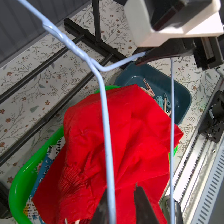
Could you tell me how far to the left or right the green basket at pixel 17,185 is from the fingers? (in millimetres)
left: 228 millimetres

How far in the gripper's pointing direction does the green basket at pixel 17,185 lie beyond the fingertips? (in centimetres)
14.5 centimetres

